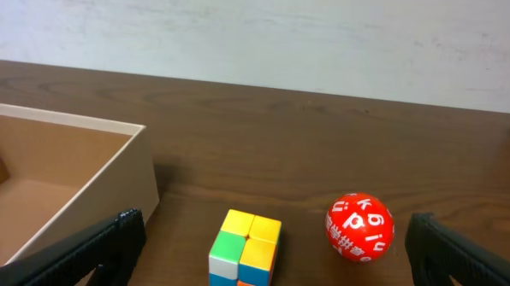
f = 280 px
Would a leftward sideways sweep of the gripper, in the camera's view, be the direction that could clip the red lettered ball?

no

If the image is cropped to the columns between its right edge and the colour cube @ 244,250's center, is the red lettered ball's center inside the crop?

yes

